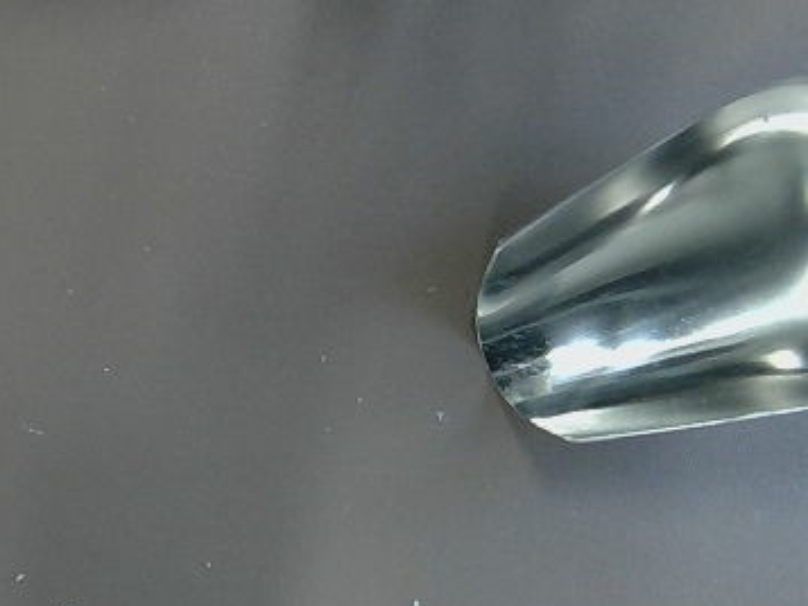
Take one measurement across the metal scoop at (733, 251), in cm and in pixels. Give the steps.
Physical size ≈ 9.5 cm
Edge pixels: (712, 113), (759, 417)
Size in the image = sqrt((759 - 712)^2 + (417 - 113)^2) = 308 px
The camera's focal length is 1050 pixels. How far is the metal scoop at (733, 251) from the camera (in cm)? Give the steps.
Distance = focal length * physical size / size in the image = 1050 * 9.5 / 308 = 32.4 cm
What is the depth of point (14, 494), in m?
0.36
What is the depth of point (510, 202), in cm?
35.4
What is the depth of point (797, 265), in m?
0.31
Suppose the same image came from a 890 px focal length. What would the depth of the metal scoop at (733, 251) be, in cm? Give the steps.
Distance = focal length * physical size / size in the image = 890 * 9.5 / 308 = 27.5 cm
